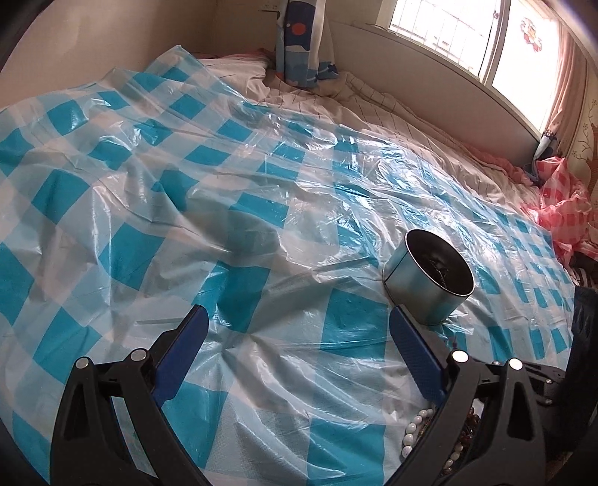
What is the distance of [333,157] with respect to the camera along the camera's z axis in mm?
442

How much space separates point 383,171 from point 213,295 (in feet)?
1.283

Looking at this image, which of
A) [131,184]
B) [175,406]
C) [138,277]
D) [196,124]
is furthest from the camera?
[196,124]

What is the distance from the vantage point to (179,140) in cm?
30.7

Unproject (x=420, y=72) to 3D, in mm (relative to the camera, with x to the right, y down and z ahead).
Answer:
(552, -764, 706)

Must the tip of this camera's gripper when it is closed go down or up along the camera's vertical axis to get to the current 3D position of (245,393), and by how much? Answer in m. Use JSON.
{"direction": "down", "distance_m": 0.060}

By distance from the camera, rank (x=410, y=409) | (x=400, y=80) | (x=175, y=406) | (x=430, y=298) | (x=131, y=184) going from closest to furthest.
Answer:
(x=175, y=406)
(x=410, y=409)
(x=430, y=298)
(x=131, y=184)
(x=400, y=80)

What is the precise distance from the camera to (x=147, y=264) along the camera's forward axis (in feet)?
0.547

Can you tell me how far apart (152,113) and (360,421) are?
0.489 meters

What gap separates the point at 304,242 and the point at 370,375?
12.9 centimetres

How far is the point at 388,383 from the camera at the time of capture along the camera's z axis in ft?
0.469

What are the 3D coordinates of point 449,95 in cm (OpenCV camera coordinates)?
(71.3, -69.5, 73.3)

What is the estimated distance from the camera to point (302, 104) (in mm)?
624

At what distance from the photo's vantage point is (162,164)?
0.249 m

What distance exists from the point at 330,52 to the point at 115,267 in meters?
1.023

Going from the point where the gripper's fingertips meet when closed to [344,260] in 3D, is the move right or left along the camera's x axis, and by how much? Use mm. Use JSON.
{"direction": "right", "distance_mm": 45}

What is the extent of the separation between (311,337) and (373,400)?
0.069 metres

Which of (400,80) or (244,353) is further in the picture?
(400,80)

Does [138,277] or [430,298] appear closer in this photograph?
[138,277]

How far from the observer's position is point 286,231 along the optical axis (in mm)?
214

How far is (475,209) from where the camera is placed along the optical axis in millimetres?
440

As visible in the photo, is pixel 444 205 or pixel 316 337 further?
pixel 444 205

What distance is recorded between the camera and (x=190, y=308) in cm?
15.1

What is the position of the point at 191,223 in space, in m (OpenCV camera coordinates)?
(-0.104, -0.020, 0.212)

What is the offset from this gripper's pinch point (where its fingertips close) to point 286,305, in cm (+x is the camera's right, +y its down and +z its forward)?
(-0.8, 1.2, 3.9)

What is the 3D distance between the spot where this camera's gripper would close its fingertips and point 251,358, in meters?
0.055

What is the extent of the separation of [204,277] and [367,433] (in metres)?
0.169
